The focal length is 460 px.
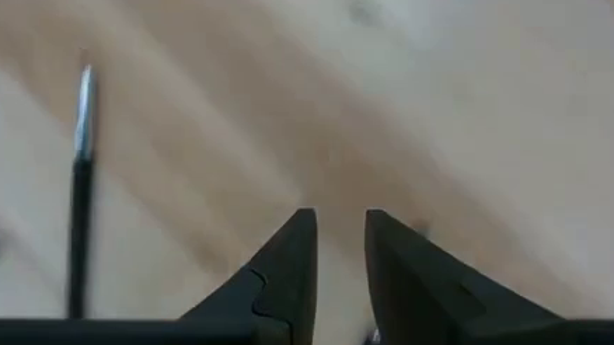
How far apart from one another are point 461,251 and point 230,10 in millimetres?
111

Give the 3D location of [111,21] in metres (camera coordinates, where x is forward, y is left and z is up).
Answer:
(0.156, 0.069, 0.053)

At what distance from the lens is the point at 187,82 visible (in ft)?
0.510

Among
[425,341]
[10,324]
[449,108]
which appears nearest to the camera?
[10,324]

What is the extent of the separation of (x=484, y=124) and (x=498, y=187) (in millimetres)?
21

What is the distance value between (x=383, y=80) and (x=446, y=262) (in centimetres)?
8.5

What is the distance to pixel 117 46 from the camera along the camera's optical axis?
15.7 cm

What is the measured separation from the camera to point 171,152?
0.159 metres

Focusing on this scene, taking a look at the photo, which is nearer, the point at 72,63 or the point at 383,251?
the point at 383,251

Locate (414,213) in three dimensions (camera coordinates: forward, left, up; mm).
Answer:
(152, -35, -13)

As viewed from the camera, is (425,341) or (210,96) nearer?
(425,341)

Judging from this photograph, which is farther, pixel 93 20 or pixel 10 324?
pixel 93 20

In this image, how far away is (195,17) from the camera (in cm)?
15.3

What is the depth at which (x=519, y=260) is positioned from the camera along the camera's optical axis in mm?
150

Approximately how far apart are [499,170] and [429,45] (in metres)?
0.046

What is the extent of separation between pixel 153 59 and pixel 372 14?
3.00 inches

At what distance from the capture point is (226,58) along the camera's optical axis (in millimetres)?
153

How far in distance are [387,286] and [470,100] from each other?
8.3 centimetres

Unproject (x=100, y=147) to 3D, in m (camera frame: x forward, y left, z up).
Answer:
(0.161, 0.074, 0.009)

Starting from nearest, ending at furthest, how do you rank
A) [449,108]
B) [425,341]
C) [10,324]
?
[10,324] < [425,341] < [449,108]

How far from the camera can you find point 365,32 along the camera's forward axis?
0.485 feet

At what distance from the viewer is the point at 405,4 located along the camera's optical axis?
0.145 metres

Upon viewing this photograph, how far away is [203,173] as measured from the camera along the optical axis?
15.8cm
